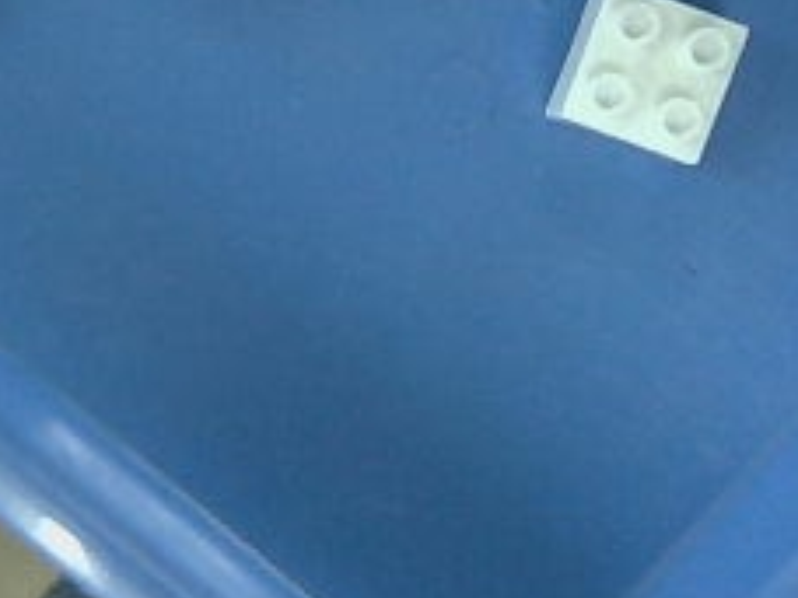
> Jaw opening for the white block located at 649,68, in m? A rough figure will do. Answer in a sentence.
The span of the white block located at 649,68 from edge to edge is 0.03 meters.
